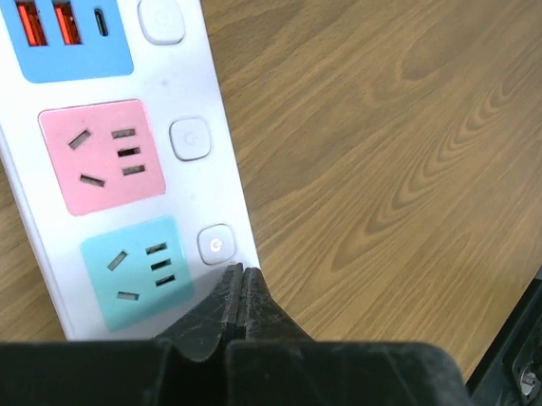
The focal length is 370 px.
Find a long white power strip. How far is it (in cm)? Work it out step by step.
Pixel: (98, 89)
Edge pixels: (9, 178), (228, 128)
Size in pixels = √((228 - 9)² + (178 - 128)²) = 225 px
Real size ≈ 7.6 cm
Distance = focal length × real size / size in pixels = 370 × 7.6 / 225 = 12.5 cm
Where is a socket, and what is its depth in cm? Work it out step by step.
Pixel: (100, 144)
Edge pixels: (90, 105), (116, 206)
Size in pixels = √((116 - 90)² + (206 - 105)²) = 104 px
Real size ≈ 3.3 cm
Distance = focal length × real size / size in pixels = 370 × 3.3 / 104 = 11.7 cm
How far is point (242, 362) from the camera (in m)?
0.035
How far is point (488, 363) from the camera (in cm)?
33.9
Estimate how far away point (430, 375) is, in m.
0.032
